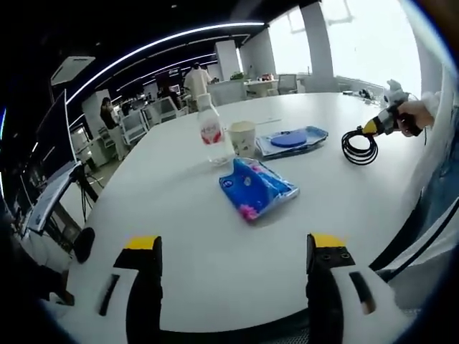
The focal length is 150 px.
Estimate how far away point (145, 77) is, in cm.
447.8
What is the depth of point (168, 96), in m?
2.35
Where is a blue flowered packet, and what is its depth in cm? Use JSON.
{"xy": [255, 189], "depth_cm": 26.5}
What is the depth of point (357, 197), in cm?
20.8
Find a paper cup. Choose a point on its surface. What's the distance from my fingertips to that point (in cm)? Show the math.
Where the fingertips would meet: at (231, 228), depth ≈ 12.4 cm
Paper cup: at (241, 132), depth ≈ 33.0 cm
Ahead = object depth - fingertip depth = 33.0 - 12.4 = 20.6 cm
Right of the fingertips ≈ 1.8 cm
Down from the fingertips ≈ -13.6 cm
Straight-line distance = √(ahead² + right² + down²) = √(20.6² + 1.8² + (-13.6)²) = 24.7 cm
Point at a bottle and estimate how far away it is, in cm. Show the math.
Position in the image: (212, 135)
Opposite edges: (200, 132), (222, 126)
Span in pixels = √((222 - 200)² + (132 - 126)²) = 23 px
Real span ≈ 5.2 cm
Distance = focal length × real span / span in pixels = 150 × 5.2 / 23 = 33.9 cm
